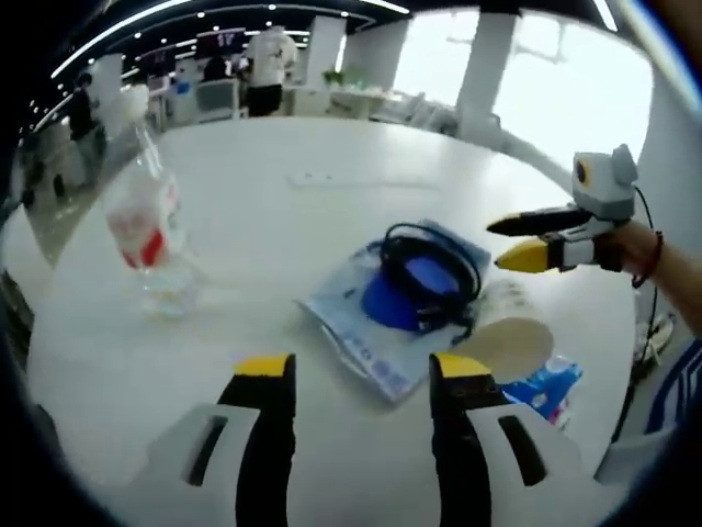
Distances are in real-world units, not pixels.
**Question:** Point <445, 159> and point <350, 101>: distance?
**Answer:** approximately 281.3 centimeters

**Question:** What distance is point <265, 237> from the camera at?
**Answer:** approximately 24.0 centimeters

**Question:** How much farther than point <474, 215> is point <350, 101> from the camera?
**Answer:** approximately 231.9 centimeters

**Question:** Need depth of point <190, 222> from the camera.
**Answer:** approximately 23.3 centimeters

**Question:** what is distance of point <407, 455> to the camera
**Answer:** approximately 11.3 centimeters

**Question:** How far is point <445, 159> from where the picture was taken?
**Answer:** approximately 63.6 centimeters

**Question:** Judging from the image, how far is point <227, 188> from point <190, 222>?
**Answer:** approximately 9.2 centimeters

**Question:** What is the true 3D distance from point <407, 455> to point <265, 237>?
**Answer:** approximately 24.2 centimeters

